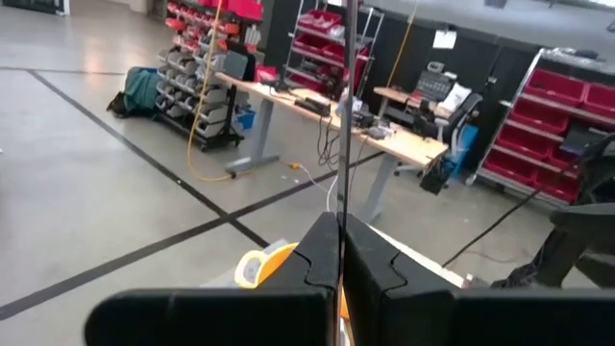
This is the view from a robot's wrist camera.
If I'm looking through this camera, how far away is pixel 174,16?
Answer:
It's 3.112 metres away.
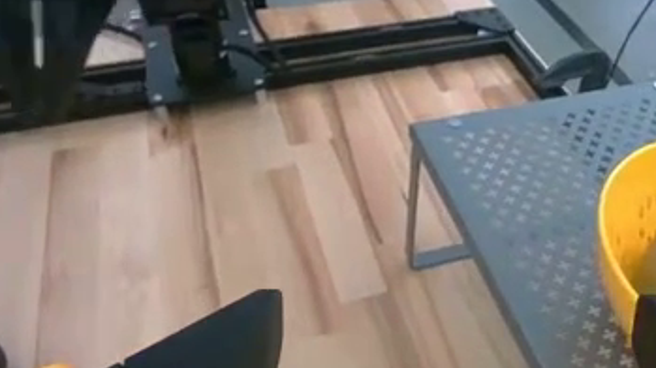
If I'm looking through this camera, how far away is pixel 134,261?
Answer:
It's 0.550 metres away.
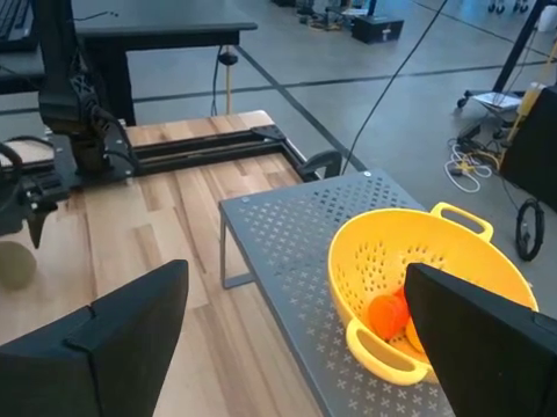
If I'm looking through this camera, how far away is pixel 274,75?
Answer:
It's 3.411 metres away.
